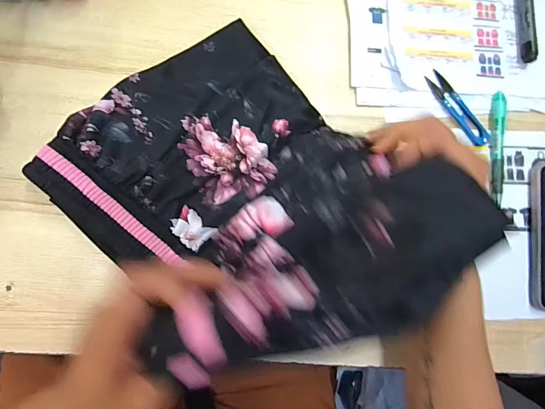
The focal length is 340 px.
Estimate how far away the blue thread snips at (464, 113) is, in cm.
39.8
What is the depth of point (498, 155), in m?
0.394
